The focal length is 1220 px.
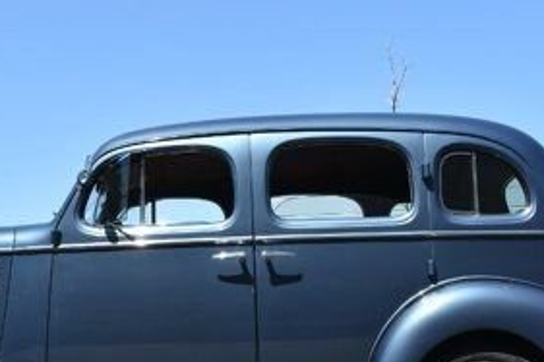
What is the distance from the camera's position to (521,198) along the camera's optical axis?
20.6 feet

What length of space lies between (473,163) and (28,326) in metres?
2.41

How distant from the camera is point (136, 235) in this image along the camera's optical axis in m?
6.07

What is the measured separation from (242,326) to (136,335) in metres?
0.53

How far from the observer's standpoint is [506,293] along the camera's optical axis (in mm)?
5882

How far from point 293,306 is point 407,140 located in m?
1.08

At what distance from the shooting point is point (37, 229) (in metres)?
6.21

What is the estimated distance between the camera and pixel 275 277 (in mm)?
5954

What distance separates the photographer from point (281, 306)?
5.91 m

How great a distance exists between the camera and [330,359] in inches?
232

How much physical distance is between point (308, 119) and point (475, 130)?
86cm

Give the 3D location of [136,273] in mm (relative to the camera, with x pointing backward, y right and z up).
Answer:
(-6001, -672, -461)

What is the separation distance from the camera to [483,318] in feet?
19.0

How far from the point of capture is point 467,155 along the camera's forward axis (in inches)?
250

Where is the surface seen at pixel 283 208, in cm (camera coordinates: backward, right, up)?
(-617, 6, -14)

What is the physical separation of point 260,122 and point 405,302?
1222mm

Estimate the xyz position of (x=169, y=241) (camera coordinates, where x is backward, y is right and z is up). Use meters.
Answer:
(-6.03, -0.51, -0.30)

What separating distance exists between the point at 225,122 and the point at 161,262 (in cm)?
85
